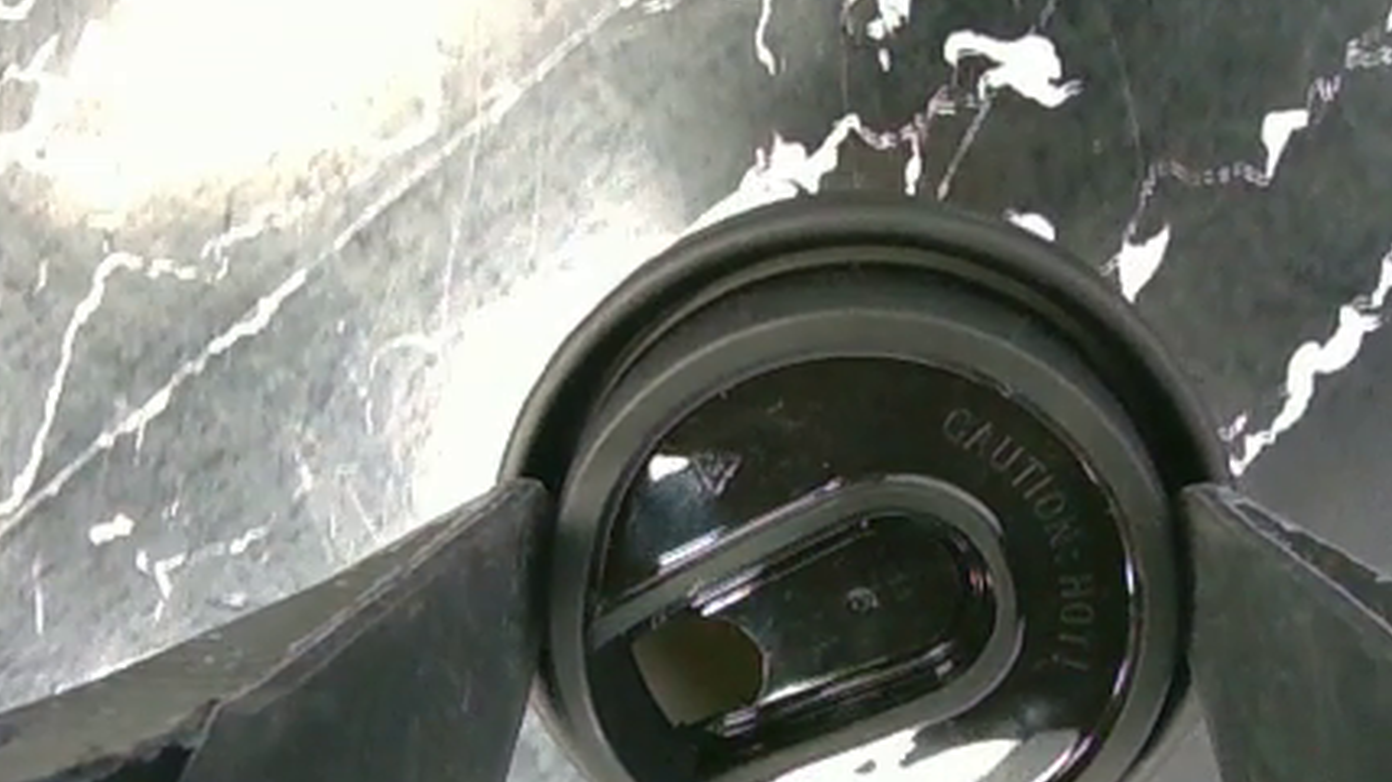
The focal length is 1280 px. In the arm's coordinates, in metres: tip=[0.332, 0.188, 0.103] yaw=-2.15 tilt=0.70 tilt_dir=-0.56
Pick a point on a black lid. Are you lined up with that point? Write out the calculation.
Black lid: pixel (854, 575)
Where the gripper would land if lowered vertically: (850, 510)
Error right in the image: about 0.000 m
Error up in the image: about -0.008 m
Image right, in the arm's axes = (cos(yaw), sin(yaw)) = (cos(-2.15), sin(-2.15)) = (-0.547, -0.837)
Image up, in the arm's axes = (-sin(yaw), cos(yaw)) = (0.837, -0.547)
Move = error right * image right + error up * image up = 0.000 * (-0.547, -0.837) + (-0.008) * (0.837, -0.547) = (-0.007, 0.004) m
Goal = tip + move = (0.332, 0.188) + (-0.007, 0.004) = (0.325, 0.192) m
Length of the move = sqrt((-0.007)^2 + 0.004^2) = 0.008 m
Lined up (within 0.02 m)? 0.008 < 0.02, so yes
